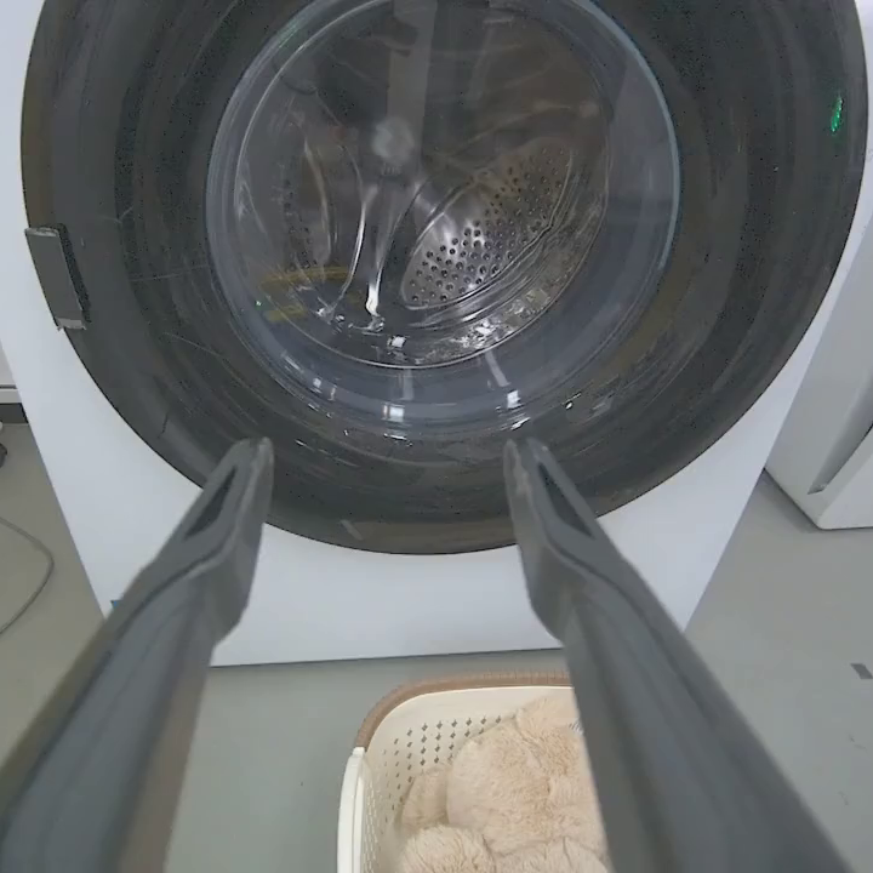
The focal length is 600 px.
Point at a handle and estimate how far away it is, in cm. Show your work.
Position in the image: (57, 278)
Opposite edges: (43, 225), (77, 330)
Span in pixels = sqrt((77 - 43)^2 + (330 - 225)^2) = 110 px
Physical span ≈ 6.3 cm
Distance from the camera = focal length * physical span / span in pixels = 600 * 6.3 / 110 = 34.4 cm
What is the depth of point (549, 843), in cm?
41.4
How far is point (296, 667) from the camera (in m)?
0.656
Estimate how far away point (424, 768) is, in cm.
50.0
